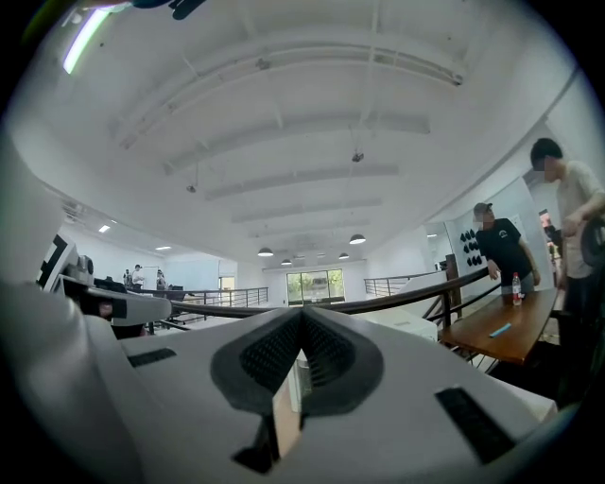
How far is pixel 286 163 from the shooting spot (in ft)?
9.527

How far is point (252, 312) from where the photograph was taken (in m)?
0.925

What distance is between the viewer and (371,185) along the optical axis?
148.02 inches

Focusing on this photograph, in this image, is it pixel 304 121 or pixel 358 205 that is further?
pixel 358 205

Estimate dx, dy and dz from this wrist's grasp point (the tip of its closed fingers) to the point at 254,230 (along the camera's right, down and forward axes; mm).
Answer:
(-1953, -445, 5436)

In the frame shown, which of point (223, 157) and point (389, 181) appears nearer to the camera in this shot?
point (223, 157)

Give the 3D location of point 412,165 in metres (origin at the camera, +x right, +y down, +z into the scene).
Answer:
(2.509, -1.709, 2.607)

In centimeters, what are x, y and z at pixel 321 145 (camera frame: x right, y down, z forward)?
(35.7, -186.8, 250.2)

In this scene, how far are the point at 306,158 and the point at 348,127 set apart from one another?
1098mm

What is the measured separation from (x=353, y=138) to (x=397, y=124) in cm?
86.0

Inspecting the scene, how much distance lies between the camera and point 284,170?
3.121 metres

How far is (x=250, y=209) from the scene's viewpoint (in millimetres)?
4451

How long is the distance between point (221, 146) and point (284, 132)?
1.189m

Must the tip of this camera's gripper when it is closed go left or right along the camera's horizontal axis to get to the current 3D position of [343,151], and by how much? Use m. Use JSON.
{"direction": "right", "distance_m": 0.845}

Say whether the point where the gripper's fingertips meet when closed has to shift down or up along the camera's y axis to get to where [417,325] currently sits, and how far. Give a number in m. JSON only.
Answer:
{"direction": "down", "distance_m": 0.182}

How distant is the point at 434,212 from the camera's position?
2.265 meters

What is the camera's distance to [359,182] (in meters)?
3.639

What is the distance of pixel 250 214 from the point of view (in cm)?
469.7

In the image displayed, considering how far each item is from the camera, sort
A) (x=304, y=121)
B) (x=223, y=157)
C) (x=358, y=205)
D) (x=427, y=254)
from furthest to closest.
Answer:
1. (x=358, y=205)
2. (x=427, y=254)
3. (x=223, y=157)
4. (x=304, y=121)

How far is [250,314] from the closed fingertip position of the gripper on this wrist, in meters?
1.021

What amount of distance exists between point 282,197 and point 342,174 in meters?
1.803

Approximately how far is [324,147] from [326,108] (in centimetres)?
84.6

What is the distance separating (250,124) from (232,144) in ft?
1.674

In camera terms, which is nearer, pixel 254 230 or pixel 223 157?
pixel 223 157

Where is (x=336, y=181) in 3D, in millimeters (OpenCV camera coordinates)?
(846, -1545, 3540)

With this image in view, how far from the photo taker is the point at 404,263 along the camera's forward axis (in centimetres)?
395.6

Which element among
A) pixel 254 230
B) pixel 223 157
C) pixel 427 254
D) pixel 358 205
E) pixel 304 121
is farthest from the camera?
pixel 254 230
